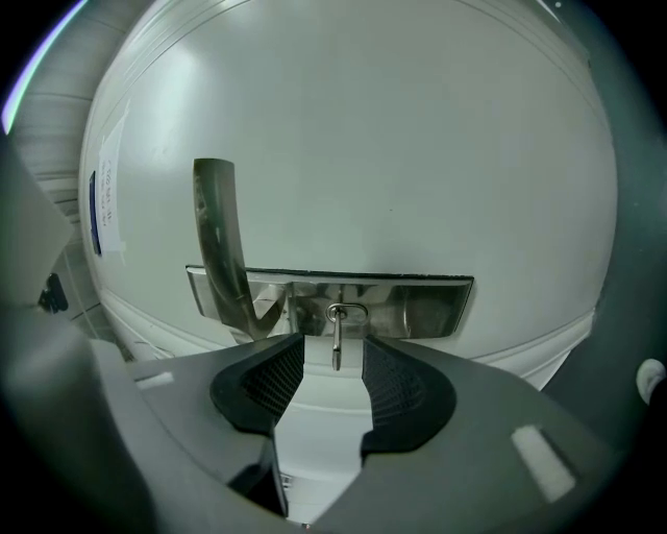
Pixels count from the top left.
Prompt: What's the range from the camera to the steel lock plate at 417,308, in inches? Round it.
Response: approx. 5 in

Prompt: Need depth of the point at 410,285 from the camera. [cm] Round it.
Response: approx. 12 cm

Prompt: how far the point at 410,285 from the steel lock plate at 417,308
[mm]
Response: approx. 26 mm

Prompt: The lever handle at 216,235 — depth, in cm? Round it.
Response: approx. 8 cm

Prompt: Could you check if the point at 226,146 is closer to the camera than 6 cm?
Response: nope

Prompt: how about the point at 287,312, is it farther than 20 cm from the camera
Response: nope

